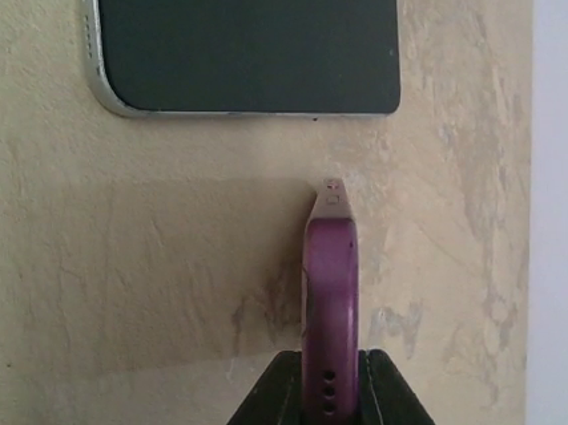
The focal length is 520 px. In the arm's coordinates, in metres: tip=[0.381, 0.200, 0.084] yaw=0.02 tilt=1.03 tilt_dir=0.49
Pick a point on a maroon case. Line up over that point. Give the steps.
Maroon case: at (331, 280)
Spot straight below the gripper: (101, 316)
Error right in the picture ≈ -0.017 m (measured in the arm's xy plane; from this camera angle, the point appears right of the landing spot)
Error up in the picture ≈ 0.022 m
Picture right, in the arm's axes = (cos(yaw), sin(yaw)) = (cos(0.02), sin(0.02)) = (1.000, 0.020)
Picture up, in the arm's axes = (-sin(yaw), cos(yaw)) = (-0.020, 1.000)
Move = error right × picture right + error up × picture up = -0.017 × (1.000, 0.020) + 0.022 × (-0.020, 1.000) = (-0.017, 0.022) m
Goal = tip + move = (0.381, 0.200) + (-0.017, 0.022) = (0.364, 0.222) m
Length of the move = √((-0.017)² + 0.022²) = 0.028 m
Already lined up (within 0.02 m)? 0.028 ≥ 0.02, so no
